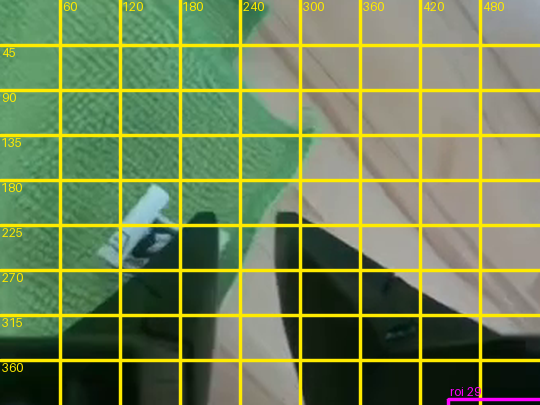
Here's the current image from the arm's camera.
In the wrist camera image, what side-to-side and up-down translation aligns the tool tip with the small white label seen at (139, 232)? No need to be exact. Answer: 3 centimetres left, 2 centimetres down
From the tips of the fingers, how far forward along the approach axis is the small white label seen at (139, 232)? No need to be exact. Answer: 4 centimetres
